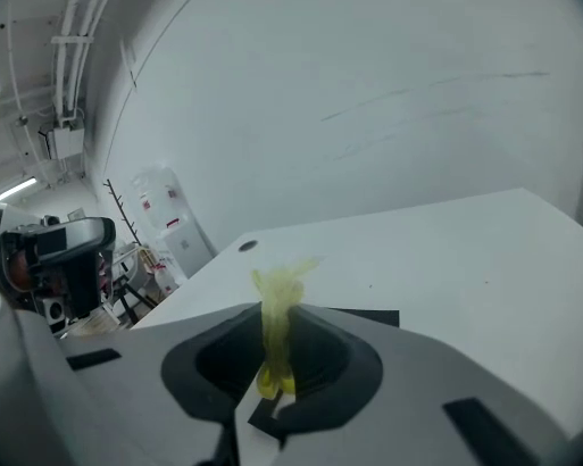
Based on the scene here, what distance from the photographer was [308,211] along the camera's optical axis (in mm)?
782

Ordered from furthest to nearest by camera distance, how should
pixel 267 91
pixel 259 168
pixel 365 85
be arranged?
pixel 259 168 > pixel 267 91 > pixel 365 85

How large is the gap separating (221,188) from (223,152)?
0.702 feet

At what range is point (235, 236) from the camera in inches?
42.99

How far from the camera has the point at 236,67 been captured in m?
0.535

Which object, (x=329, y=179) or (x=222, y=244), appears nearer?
(x=329, y=179)

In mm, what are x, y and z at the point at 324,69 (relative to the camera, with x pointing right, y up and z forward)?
(127, 574, 451)

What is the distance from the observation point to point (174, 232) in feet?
3.508

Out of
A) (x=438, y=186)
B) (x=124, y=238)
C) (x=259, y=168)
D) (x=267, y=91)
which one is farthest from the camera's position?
(x=124, y=238)

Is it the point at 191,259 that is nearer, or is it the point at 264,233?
the point at 264,233

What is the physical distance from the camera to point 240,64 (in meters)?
0.522

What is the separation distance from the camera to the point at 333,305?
234 millimetres

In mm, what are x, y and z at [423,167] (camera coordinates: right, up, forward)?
(471, 220, 500)

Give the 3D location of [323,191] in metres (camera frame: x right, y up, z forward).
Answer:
(0.136, 0.174, 0.705)

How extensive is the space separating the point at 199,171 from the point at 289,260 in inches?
35.66

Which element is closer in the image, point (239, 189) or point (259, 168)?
point (259, 168)

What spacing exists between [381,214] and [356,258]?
0.178 metres

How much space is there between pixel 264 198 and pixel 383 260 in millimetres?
682

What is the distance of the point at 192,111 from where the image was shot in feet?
2.403

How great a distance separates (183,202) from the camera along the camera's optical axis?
3.778 ft

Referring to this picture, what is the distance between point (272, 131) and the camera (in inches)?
25.55

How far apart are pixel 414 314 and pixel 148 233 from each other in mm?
2511

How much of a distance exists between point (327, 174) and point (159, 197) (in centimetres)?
115.1
